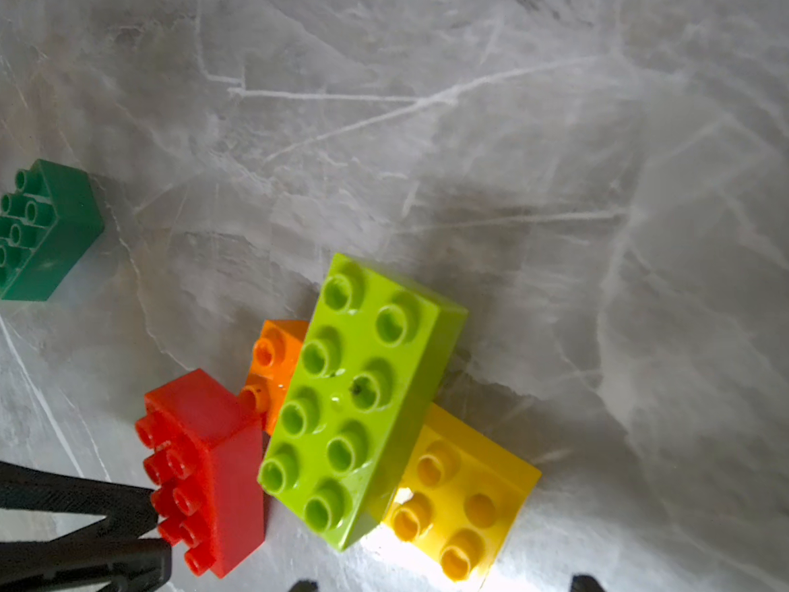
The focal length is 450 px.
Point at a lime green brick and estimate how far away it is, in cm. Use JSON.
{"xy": [383, 331], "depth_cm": 10.6}
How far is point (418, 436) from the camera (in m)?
0.12
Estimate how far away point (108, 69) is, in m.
0.21
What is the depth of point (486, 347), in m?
0.14
